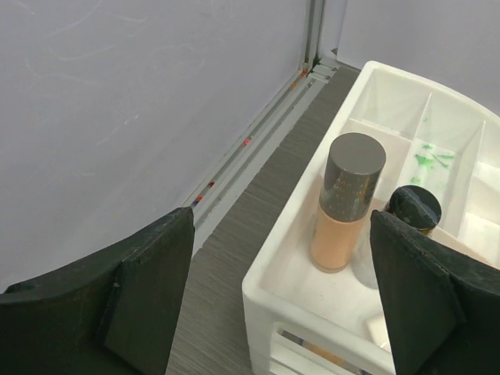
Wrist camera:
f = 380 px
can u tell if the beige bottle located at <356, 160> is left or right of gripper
Right, as far as I can tell.
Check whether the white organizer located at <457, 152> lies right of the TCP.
yes
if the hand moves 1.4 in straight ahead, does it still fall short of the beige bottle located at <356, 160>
yes
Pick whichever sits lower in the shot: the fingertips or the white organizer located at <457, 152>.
The fingertips are lower in the shot.
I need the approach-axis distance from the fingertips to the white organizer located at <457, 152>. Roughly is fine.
Approx. 16 cm.
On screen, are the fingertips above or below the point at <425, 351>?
In the image, the fingertips are above the point at <425, 351>.
